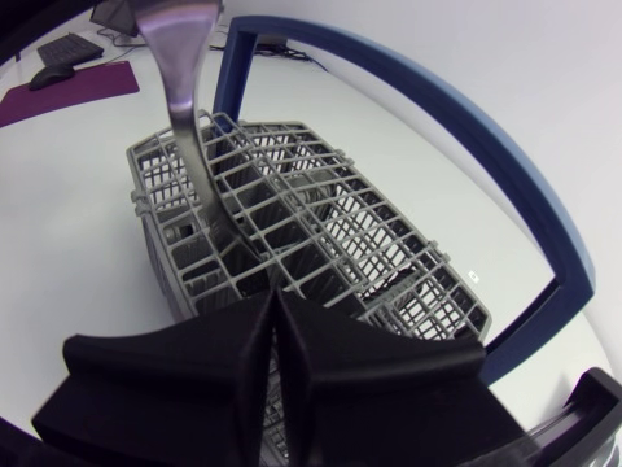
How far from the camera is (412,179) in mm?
483

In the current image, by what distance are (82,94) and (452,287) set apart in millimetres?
664

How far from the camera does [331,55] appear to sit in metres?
0.781

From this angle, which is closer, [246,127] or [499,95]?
[246,127]

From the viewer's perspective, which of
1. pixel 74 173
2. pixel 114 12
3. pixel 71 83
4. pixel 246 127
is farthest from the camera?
pixel 114 12

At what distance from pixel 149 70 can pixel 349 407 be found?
29.18 inches

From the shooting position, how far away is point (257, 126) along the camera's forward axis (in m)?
0.193

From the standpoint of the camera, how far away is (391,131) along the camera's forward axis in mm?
605

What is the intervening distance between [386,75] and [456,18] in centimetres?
63.3

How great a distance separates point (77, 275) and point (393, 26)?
2.643 feet

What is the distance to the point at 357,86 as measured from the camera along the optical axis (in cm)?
75.3

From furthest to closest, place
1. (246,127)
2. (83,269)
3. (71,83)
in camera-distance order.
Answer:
(71,83)
(83,269)
(246,127)

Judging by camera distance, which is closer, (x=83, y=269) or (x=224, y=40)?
(x=83, y=269)

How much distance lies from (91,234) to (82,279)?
0.181ft

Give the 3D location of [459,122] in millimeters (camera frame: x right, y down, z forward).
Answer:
(44, -31, 73)

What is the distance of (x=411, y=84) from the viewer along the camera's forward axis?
80mm

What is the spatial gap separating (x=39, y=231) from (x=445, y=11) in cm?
81.9

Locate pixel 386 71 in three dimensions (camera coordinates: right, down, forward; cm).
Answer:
(2.6, -5.2, 8.4)

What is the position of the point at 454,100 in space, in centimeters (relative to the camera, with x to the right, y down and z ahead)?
(4.2, -3.7, 7.2)

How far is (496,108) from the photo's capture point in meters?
0.484

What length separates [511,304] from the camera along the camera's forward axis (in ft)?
1.141

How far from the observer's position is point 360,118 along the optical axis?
23.81 inches

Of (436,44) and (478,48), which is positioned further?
(436,44)
